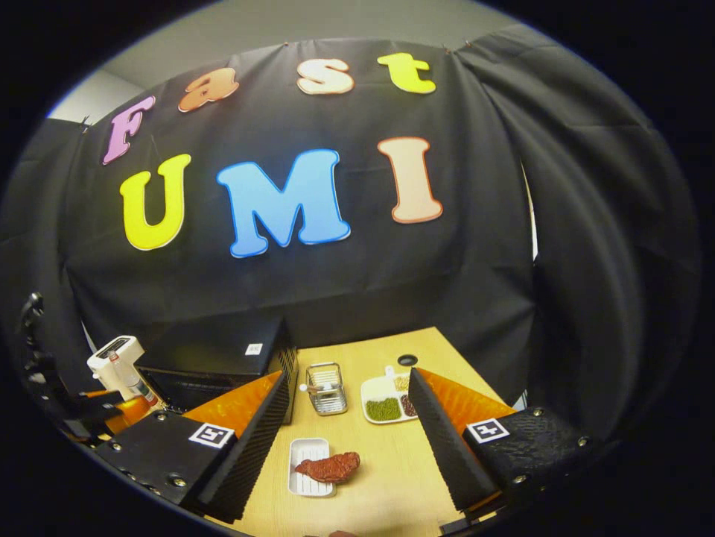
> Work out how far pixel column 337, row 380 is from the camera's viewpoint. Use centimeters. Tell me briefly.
Seen from the camera, pixel column 337, row 380 lies at a depth of 50.3 centimeters.
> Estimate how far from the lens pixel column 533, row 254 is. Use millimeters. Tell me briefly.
The z-distance from the camera to pixel column 533, row 254 is 653 millimeters.
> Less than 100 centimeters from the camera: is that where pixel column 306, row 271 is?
yes
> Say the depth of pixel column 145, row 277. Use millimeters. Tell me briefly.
Pixel column 145, row 277 is at a depth of 548 millimeters.
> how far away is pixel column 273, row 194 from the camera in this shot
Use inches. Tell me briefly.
From the viewpoint of this photo, pixel column 273, row 194 is 23.8 inches away.
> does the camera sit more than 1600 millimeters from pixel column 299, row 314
no
